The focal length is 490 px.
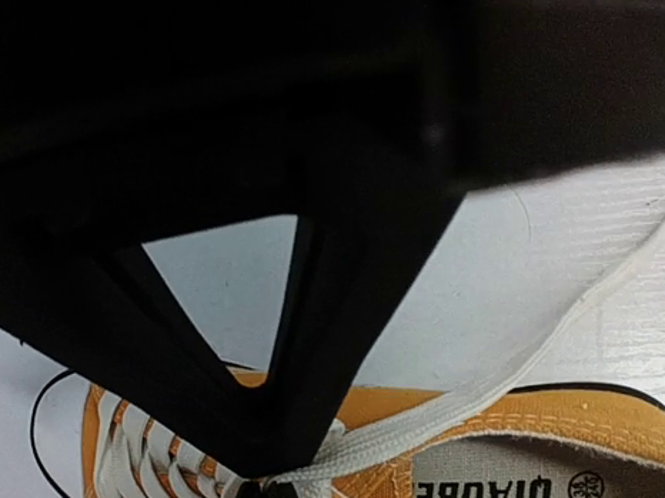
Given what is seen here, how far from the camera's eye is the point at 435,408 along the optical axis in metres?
0.110

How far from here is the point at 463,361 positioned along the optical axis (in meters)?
0.165

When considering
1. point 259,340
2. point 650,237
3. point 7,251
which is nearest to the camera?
point 7,251

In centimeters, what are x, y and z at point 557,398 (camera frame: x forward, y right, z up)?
(10.1, 5.2, -3.4)

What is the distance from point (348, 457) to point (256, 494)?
0.086ft

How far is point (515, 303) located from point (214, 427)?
12.4 centimetres

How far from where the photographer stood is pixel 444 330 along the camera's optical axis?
0.171 m

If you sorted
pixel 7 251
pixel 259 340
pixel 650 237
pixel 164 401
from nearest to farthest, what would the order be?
pixel 7 251 → pixel 164 401 → pixel 650 237 → pixel 259 340

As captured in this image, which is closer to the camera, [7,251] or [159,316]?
[7,251]

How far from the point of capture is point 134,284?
6.8 centimetres

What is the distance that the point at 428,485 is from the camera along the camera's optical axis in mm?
140

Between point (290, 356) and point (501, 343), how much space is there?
0.361 feet

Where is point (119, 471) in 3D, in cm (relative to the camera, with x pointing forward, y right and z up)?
(14.4, -7.1, -7.7)

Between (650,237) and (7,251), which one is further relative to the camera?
(650,237)

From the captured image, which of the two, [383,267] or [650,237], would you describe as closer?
[383,267]

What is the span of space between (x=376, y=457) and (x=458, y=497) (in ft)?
0.174

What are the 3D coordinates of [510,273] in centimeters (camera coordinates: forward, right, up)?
(17.0, 6.5, -0.9)

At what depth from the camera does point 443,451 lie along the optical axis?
0.141m

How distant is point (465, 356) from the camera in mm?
166

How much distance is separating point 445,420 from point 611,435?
0.124 ft

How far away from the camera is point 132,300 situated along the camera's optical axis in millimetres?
62

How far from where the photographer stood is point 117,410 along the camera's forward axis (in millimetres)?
150
